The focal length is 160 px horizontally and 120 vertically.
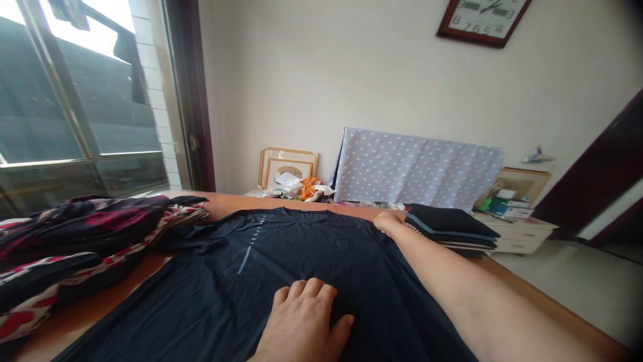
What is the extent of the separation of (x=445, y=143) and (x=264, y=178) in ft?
4.98

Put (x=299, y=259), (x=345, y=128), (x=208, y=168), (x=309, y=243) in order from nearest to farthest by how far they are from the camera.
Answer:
(x=299, y=259) < (x=309, y=243) < (x=345, y=128) < (x=208, y=168)

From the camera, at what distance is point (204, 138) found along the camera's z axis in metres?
1.09

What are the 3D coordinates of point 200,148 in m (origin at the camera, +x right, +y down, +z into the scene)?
(-0.860, -0.346, 1.126)

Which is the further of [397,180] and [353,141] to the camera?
[397,180]

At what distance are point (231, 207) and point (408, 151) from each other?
1239mm

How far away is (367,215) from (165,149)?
1477mm

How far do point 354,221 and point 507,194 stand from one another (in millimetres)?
1969

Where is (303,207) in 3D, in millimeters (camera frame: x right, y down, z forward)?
(-80, 121, 669)

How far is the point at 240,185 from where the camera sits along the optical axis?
1.54 metres

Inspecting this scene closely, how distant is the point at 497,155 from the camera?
127.3 cm

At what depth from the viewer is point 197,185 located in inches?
48.40

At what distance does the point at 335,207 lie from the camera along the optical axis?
70.4cm

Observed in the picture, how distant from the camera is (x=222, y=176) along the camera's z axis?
4.941ft

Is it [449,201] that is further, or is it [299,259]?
[449,201]

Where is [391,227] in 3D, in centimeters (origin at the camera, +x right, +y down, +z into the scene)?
(17.8, 14.3, 41.8)

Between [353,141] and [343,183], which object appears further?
[343,183]

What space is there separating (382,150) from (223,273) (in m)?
1.22

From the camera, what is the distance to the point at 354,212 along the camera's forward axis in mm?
662

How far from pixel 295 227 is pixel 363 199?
96.1 centimetres

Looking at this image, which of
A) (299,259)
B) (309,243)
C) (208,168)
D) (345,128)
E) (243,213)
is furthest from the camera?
(208,168)

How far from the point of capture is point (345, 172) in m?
1.22

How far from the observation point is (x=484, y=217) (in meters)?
1.52
